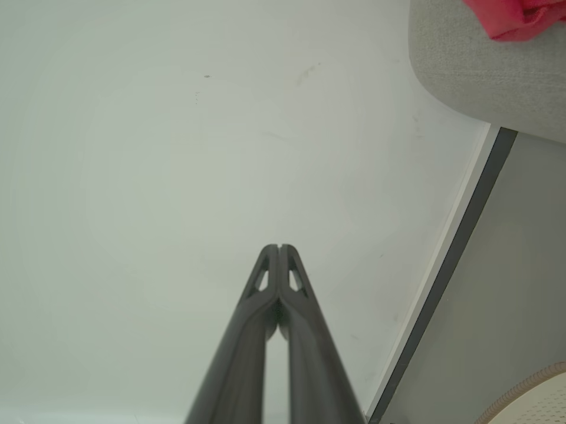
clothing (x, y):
(526, 15)
